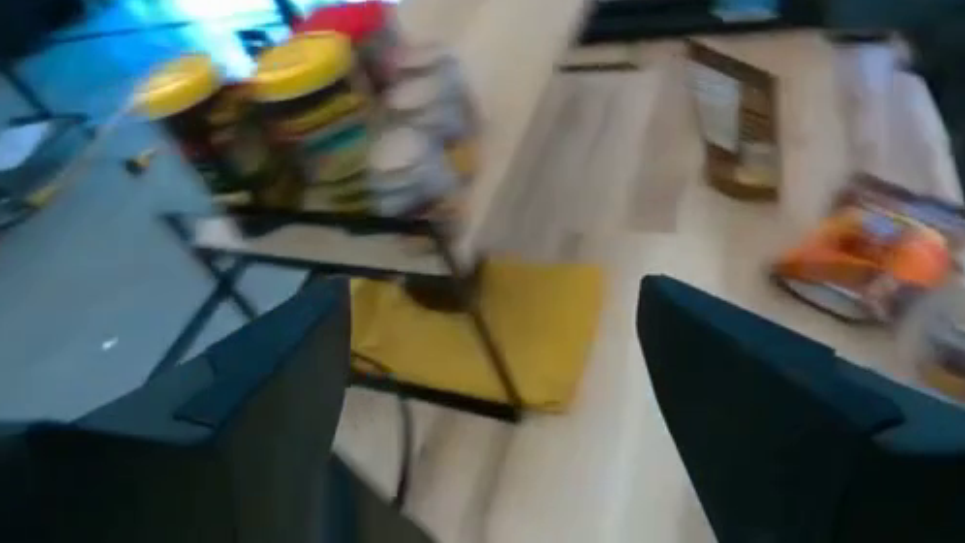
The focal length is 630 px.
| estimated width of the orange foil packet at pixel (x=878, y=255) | 75 millimetres |
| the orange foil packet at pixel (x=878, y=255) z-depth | 392 millimetres |
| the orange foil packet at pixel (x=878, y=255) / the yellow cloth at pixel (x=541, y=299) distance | 217 millimetres |
